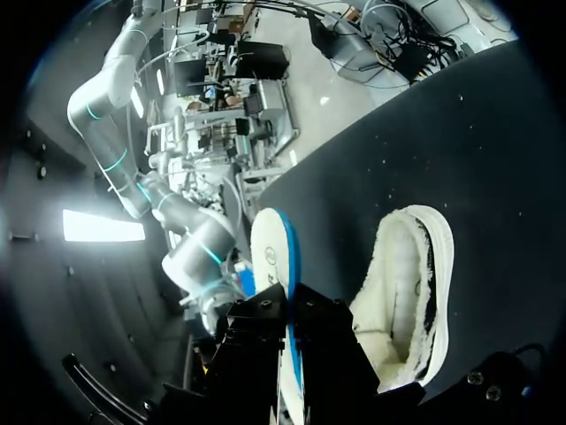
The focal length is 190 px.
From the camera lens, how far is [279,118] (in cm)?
187.2

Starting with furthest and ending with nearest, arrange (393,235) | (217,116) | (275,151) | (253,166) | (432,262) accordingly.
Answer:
(253,166) → (275,151) → (217,116) → (393,235) → (432,262)

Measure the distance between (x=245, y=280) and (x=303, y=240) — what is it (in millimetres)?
1140

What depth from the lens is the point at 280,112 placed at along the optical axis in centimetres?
175.9

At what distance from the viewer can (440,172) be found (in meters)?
0.13

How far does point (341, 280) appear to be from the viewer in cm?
33.3

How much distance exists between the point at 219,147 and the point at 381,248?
386.8 cm

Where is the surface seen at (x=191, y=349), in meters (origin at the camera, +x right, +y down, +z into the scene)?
(-2.657, 3.590, 3.682)

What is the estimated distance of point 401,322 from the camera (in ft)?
0.62

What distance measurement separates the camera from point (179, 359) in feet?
9.88

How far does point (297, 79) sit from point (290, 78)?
16.3 cm

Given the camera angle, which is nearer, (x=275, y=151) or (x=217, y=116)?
(x=217, y=116)

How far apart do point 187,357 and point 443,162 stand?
551.0 cm

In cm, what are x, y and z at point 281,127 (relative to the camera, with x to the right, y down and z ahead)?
(-7.2, -98.6, 187.6)

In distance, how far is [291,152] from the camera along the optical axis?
1928 millimetres

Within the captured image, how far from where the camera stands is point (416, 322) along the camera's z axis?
10.5 cm

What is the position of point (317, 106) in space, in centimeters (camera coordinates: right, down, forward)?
(24.1, -93.6, 135.8)

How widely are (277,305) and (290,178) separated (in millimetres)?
389

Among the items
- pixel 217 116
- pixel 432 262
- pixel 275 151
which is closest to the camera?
pixel 432 262

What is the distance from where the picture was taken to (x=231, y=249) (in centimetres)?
37.4

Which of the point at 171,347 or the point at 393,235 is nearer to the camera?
the point at 393,235

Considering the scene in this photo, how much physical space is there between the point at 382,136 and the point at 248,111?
181.1 cm

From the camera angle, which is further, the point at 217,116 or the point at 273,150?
the point at 273,150
